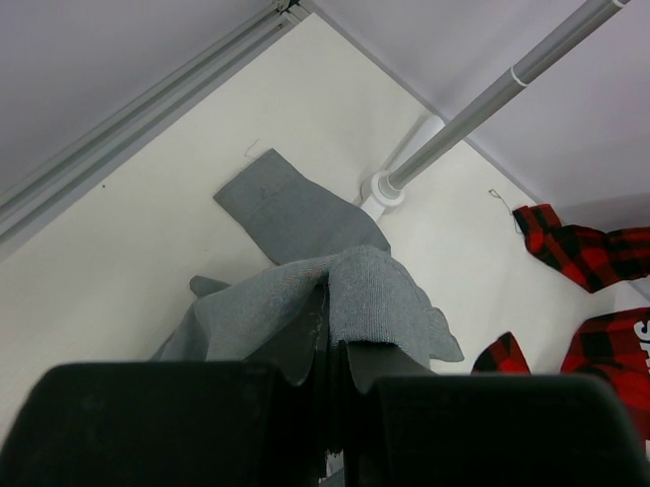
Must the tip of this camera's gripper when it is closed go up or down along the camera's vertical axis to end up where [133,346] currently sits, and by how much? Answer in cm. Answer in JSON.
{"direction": "down", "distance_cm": 8.3}

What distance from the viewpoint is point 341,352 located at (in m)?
0.09

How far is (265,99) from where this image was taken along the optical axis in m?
0.56

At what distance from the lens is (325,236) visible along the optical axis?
0.50 m

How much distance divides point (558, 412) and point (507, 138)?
741 millimetres

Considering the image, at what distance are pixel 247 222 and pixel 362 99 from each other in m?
0.29

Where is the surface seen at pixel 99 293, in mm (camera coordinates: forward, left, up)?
(399, 235, -50)

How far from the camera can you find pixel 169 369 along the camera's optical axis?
0.114 feet

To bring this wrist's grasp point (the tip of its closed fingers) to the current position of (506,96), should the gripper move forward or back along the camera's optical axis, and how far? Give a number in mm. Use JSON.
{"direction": "forward", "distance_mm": 222}

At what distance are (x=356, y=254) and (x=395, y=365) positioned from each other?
9.4 cm

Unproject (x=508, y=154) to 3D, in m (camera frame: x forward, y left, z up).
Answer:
(0.706, -0.319, 0.160)

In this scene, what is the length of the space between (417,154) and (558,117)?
30.0 centimetres

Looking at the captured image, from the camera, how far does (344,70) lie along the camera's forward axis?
2.096 ft

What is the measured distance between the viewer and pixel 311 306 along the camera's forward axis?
120 millimetres

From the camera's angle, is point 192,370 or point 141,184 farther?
point 141,184

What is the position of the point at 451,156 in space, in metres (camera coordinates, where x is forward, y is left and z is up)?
(0.664, -0.203, 0.147)

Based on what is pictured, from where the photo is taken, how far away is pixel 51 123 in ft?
1.37

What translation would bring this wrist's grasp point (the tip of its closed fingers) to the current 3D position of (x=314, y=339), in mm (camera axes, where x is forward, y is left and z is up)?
(-56, 5, -3)

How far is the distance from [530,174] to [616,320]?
0.28m

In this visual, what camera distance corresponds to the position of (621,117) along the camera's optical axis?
1.859 feet

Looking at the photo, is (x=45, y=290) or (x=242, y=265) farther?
(x=242, y=265)

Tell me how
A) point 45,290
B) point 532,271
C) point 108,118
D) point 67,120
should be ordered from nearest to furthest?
point 45,290
point 67,120
point 108,118
point 532,271

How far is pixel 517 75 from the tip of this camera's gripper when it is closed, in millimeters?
311

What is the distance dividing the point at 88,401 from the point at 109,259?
436 millimetres

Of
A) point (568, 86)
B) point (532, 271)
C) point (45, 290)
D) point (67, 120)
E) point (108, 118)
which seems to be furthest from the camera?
point (532, 271)

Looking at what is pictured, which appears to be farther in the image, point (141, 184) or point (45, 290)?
point (141, 184)

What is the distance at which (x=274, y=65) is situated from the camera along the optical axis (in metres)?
0.59
